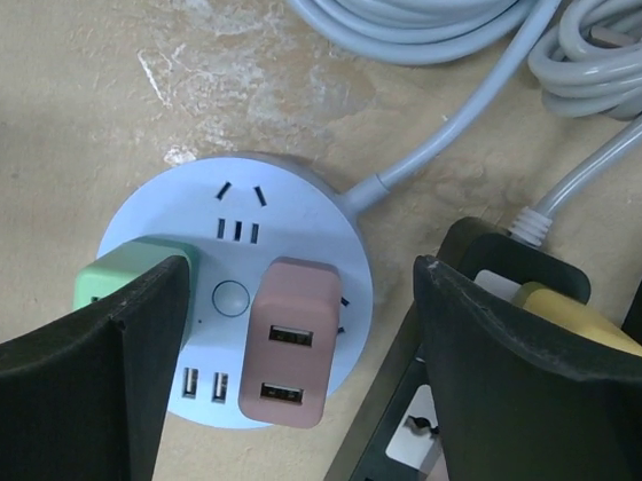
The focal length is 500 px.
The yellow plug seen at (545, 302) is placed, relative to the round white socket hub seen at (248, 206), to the right in this shot.
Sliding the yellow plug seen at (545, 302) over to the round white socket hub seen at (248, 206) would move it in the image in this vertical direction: up.
